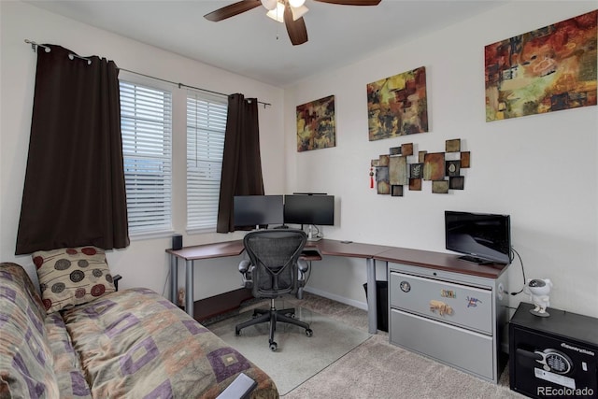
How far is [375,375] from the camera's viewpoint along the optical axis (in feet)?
7.17

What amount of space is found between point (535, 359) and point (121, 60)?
407 centimetres

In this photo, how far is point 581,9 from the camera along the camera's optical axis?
2.10m

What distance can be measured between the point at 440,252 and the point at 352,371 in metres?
1.32

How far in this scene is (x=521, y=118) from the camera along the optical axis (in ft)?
7.68

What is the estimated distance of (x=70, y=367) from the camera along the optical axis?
4.96ft

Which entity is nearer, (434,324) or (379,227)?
(434,324)

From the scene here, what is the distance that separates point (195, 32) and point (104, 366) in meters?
2.71

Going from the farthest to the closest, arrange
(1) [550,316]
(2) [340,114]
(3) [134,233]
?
(2) [340,114]
(3) [134,233]
(1) [550,316]

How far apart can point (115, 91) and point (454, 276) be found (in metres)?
3.27

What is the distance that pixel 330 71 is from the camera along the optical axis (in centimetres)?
369

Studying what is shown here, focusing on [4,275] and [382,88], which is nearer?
[4,275]

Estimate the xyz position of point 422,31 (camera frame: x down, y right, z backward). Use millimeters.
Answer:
(-1576, 1160, -2787)

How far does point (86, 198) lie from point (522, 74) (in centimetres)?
371

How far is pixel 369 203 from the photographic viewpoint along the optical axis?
3.35m

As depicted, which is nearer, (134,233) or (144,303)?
(144,303)

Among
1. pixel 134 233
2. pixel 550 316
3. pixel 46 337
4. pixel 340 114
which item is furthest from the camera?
pixel 340 114

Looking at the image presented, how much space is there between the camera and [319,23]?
2631mm

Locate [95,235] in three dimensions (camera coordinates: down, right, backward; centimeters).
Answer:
(31, -179, -262)

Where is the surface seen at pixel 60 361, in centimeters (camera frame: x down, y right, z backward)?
(84, -124, -154)

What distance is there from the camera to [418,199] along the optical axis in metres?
2.95

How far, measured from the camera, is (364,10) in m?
2.44

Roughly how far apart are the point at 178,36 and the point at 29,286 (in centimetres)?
241
